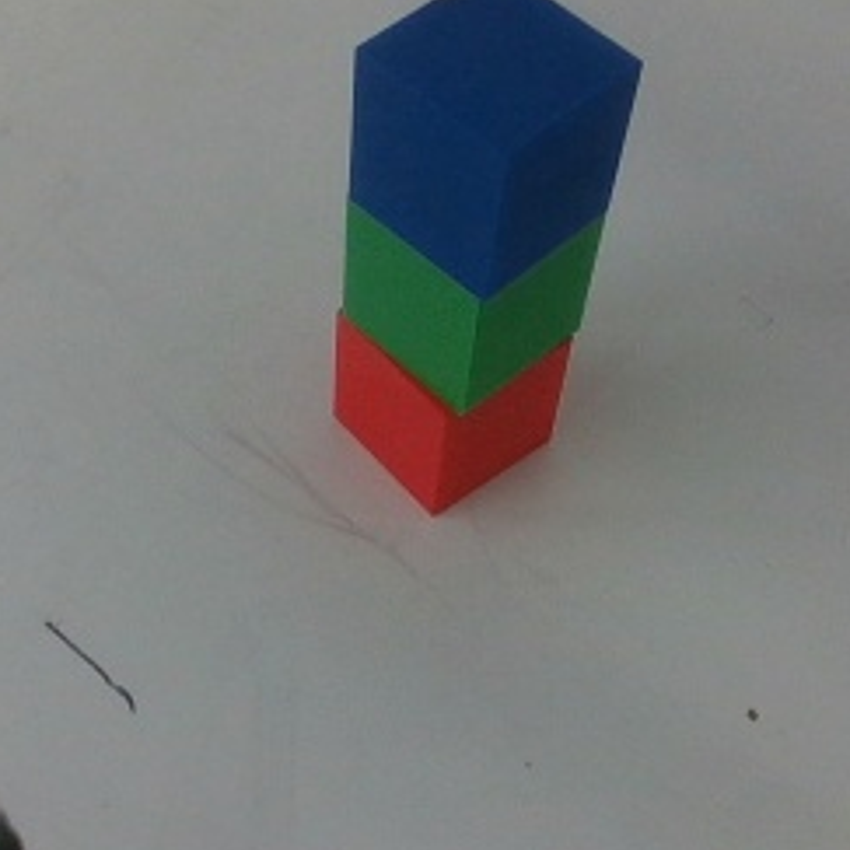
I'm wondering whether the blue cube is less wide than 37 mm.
no

